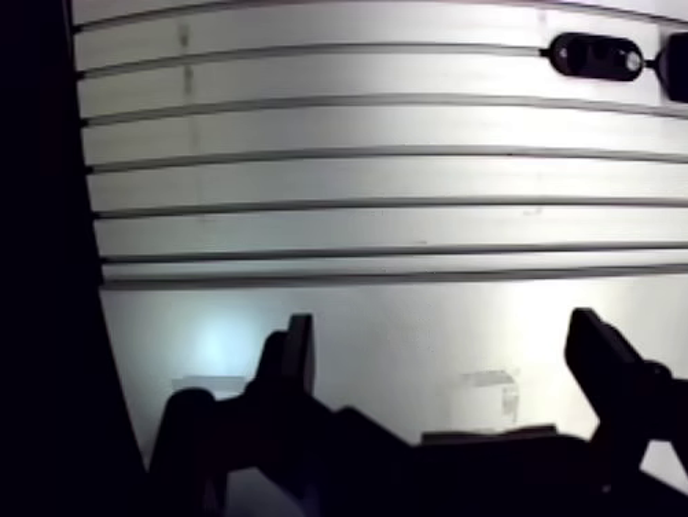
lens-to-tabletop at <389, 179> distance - 20 inches.
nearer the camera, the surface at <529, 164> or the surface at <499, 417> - The surface at <529, 164>.
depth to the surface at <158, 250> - 21 inches.
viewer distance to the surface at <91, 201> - 20 inches.
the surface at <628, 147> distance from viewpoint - 19 inches.
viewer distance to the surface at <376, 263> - 21 inches.
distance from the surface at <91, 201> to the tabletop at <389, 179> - 12 inches.
